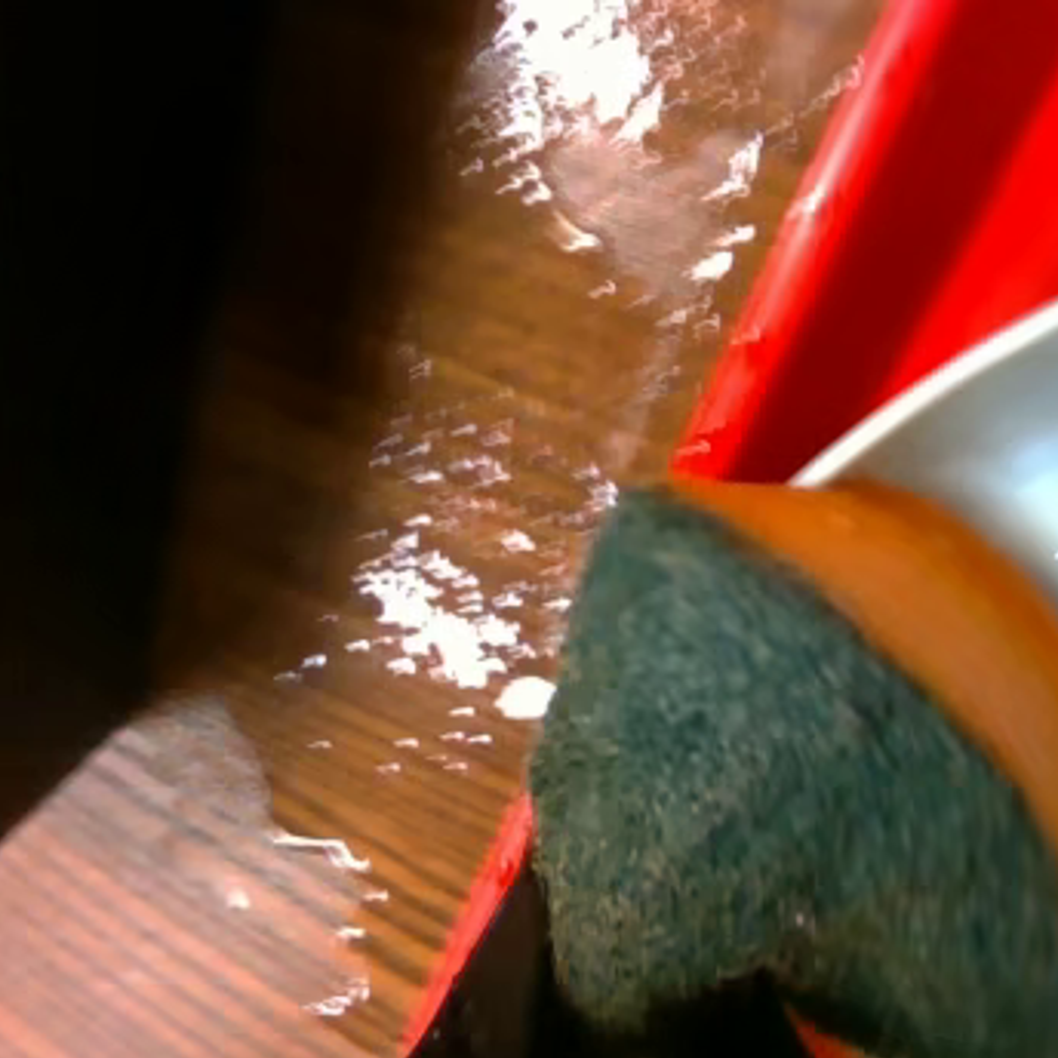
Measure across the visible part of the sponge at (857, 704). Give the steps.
True size ≈ 4.6 cm
Edge pixels: (811, 1026), (889, 491)
Size in pixels = √((889 - 811)² + (1026 - 491)²) = 541 px
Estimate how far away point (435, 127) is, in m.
0.100
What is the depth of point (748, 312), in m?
0.097
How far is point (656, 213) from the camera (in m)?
0.097
